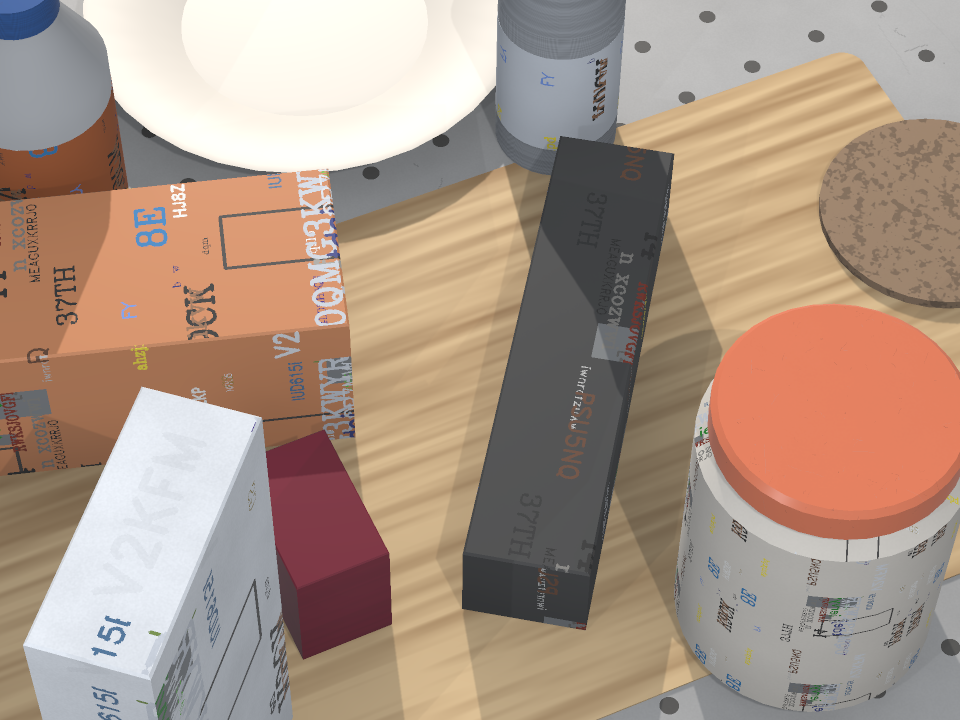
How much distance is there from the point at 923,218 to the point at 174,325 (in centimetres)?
29.4

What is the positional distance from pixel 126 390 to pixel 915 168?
31.8cm

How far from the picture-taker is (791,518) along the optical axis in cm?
79.5

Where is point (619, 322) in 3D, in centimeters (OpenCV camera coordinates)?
(4.9, -1.3, 93.2)

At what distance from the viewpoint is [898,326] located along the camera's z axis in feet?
2.714

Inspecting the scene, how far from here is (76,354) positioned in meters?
0.884

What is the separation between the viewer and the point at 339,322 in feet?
2.926

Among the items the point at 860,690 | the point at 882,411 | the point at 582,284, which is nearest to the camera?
the point at 882,411

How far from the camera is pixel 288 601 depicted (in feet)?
2.886

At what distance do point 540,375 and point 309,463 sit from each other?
0.089 metres

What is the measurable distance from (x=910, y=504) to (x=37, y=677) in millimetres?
262

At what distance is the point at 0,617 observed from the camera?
0.903 metres

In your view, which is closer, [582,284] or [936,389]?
[936,389]

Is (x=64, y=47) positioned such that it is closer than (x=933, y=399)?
No

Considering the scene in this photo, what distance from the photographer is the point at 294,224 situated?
3.006ft

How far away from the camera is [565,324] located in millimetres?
931

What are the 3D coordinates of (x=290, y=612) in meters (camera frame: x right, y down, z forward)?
(-0.063, 0.084, 0.884)
